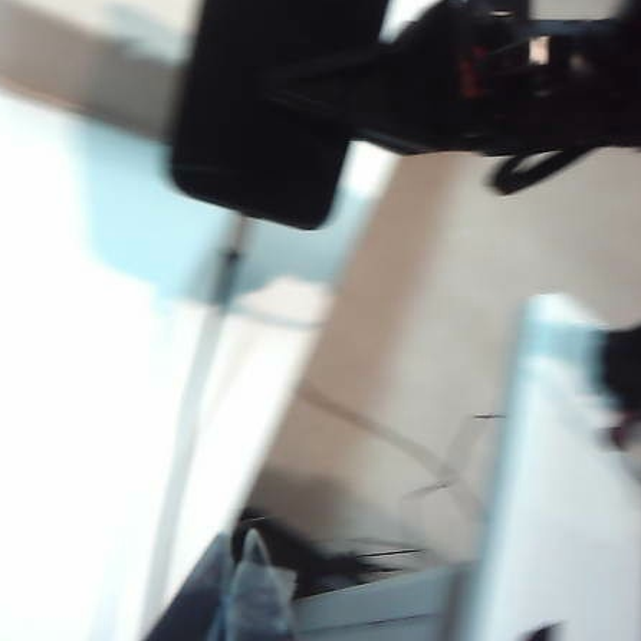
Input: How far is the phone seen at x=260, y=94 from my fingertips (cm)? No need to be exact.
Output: 22 centimetres
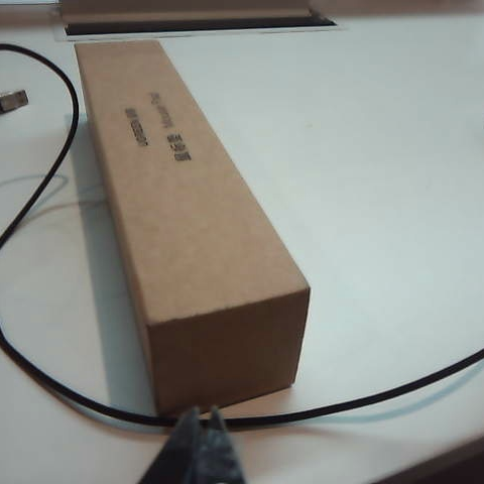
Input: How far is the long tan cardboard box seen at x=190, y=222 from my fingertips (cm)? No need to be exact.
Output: 12 centimetres
